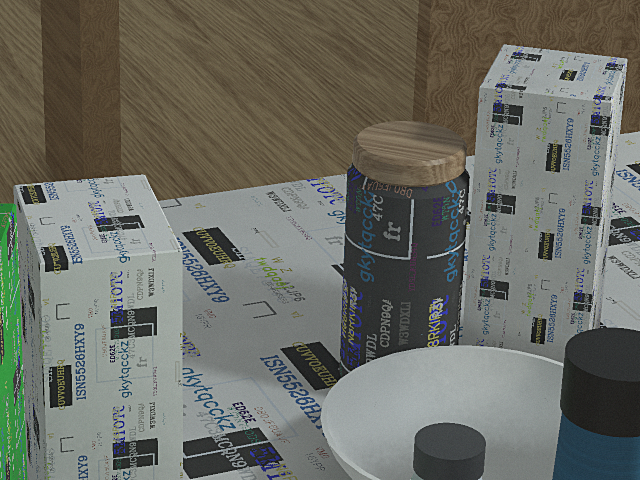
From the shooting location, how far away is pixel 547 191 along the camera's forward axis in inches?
40.59

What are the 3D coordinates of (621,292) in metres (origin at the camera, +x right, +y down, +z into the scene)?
(0.192, 0.033, 1.222)

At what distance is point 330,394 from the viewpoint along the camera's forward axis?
101.2 cm

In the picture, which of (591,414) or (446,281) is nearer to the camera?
(591,414)

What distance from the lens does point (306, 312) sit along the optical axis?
1184mm

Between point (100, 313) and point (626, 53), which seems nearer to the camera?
point (100, 313)

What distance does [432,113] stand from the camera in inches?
115.68

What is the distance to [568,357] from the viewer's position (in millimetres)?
511

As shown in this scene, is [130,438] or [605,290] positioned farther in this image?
[605,290]

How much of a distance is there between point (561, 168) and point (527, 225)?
3.9cm

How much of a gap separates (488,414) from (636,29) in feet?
6.758

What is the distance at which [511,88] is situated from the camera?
101.4 cm

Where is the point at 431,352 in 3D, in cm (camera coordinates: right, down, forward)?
(6.1, 6.2, 106.0)

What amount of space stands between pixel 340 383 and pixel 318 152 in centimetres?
234.6

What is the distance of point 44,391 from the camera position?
888 millimetres

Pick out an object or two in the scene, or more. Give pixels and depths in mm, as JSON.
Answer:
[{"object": "box", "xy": [542, 198], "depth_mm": 1033}]

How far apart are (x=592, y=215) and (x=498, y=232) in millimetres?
53

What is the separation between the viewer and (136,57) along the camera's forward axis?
3767 mm
